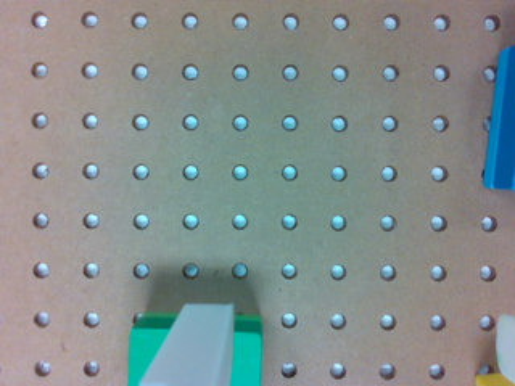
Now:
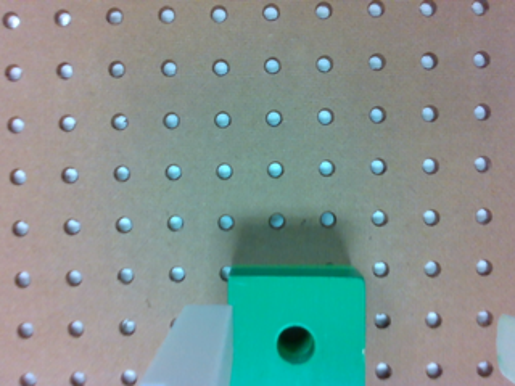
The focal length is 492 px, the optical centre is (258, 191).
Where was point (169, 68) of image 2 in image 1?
[91, 121]
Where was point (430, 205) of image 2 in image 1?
[337, 260]
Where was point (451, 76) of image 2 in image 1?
[360, 138]
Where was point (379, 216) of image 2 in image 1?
[289, 269]
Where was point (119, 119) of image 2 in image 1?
[41, 168]
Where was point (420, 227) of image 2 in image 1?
[328, 281]
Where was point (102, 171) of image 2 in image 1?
[22, 217]
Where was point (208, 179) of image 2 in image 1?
[125, 228]
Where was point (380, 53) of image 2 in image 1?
[293, 115]
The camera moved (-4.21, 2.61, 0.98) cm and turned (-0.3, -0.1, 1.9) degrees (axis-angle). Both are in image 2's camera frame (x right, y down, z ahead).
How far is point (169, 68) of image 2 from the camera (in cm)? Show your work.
In image 1: (91, 121)
Lens distortion: small
Without the rotation = (91, 121) rotated by (0.3, 0.1, -1.9) degrees = (90, 124)
Disparity in x = 90 − 169 = -79 px
Pixels from centre = 90 − 258 = -168 px
Depth = (focal length × move right − pixels from centre × move ahead) / disparity = (492 × (-4.21) − (-168) × 0.98) / (-79) = (-2071.32 − (-164.64)) / (-79) = -1906.68 / (-79) = 24.1 cm
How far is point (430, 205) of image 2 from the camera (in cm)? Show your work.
In image 1: (337, 260)
Lens distortion: small
Without the rotation = (337, 260) rotated by (0.3, 0.1, -1.9) degrees = (340, 255)
Disparity in x = 340 − 430 = -90 px
Pixels from centre = 340 − 258 = 82 px
Depth = (focal length × move right − pixels from centre × move ahead) / disparity = (492 × (-4.21) − 82 × 0.98) / (-90) = (-2071.32 − 80.36) / (-90) = -2151.68 / (-90) = 23.9 cm
